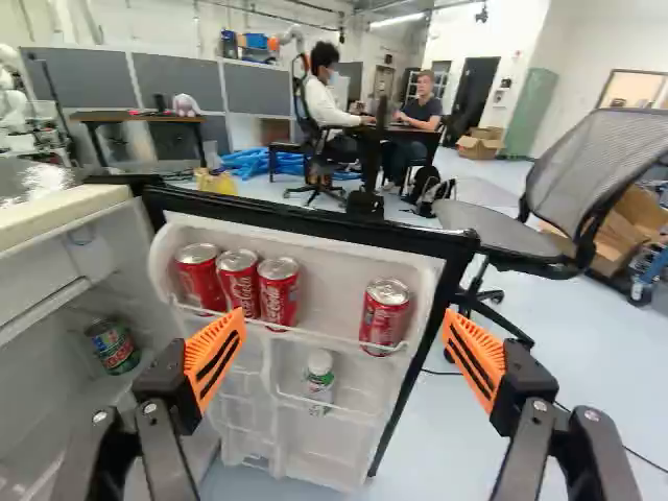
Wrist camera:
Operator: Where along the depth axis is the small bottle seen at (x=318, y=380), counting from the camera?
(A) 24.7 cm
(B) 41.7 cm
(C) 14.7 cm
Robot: B
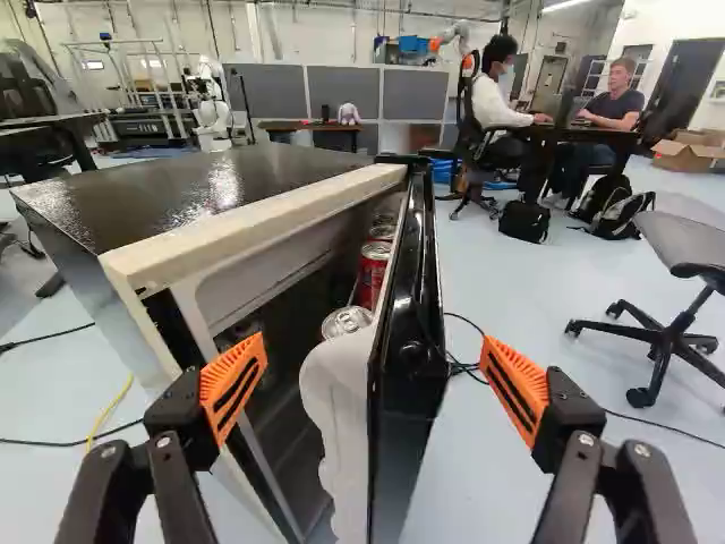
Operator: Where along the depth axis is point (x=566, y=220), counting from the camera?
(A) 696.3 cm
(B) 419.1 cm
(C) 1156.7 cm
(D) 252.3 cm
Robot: D
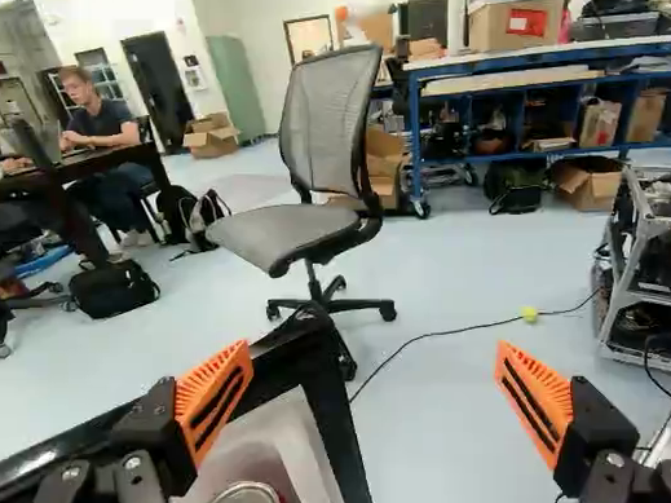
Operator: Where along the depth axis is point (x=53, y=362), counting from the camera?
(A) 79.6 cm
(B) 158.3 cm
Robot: B
